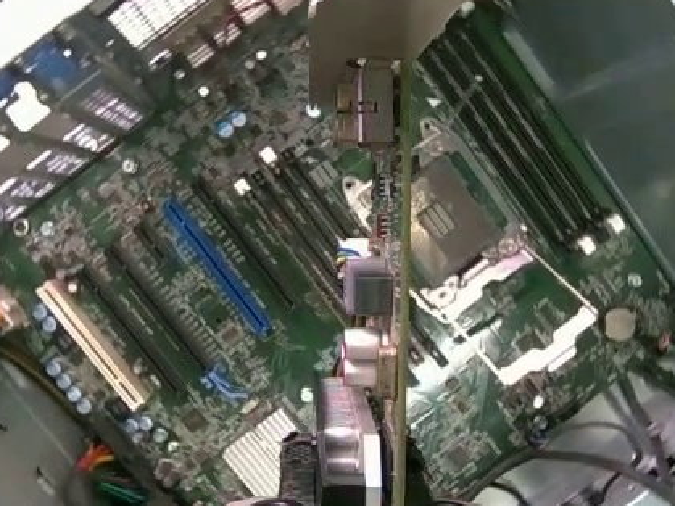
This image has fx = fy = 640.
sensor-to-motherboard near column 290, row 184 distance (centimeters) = 35.9
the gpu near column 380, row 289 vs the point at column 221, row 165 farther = point at column 221, row 165
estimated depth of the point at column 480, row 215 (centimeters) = 36.6
